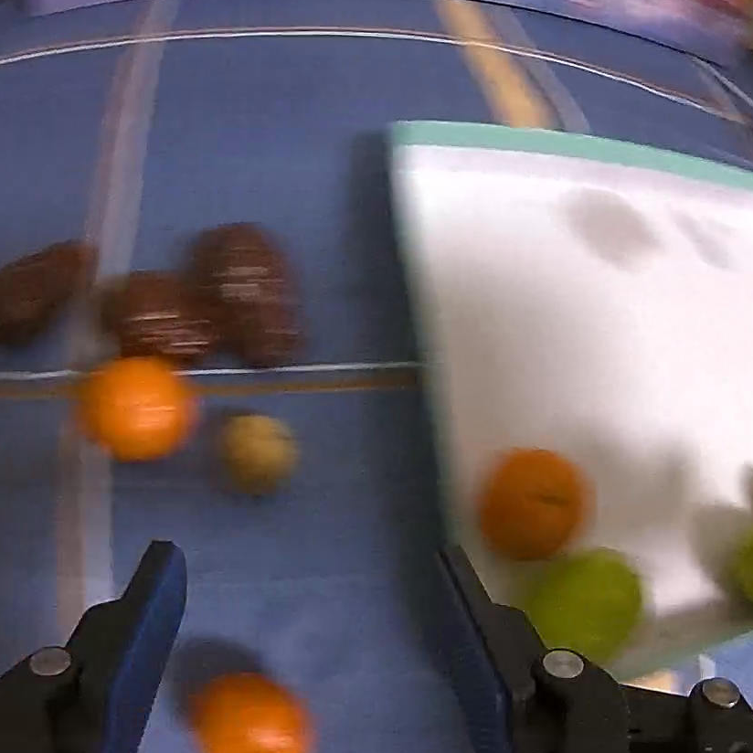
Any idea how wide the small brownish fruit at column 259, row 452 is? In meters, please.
My estimate is 0.026 meters.
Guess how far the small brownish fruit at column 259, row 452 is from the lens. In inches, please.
It's roughly 7.2 inches from the lens.
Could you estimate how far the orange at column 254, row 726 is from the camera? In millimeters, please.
142 millimeters from the camera.
